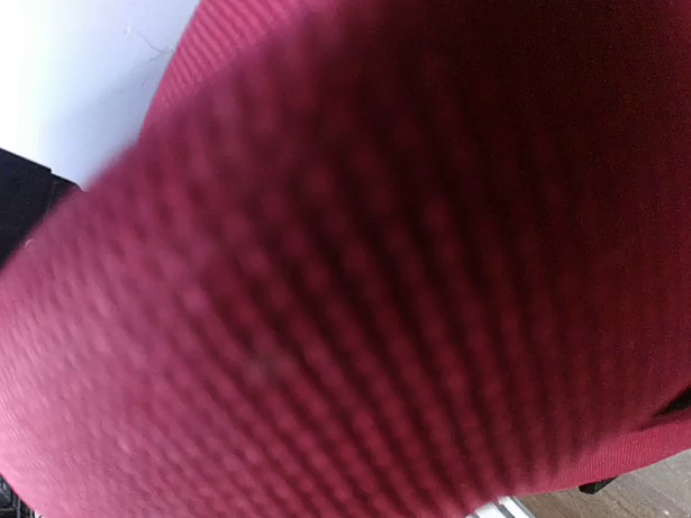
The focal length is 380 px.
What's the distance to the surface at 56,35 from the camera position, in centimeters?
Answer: Around 40.4 cm
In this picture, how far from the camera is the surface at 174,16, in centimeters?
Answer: Around 49.3 cm
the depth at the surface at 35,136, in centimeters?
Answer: Around 46.0 cm
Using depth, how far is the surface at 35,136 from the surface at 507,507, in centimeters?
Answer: Around 76.5 cm
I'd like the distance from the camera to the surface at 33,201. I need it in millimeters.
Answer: Around 112 mm
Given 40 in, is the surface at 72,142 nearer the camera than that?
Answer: Yes
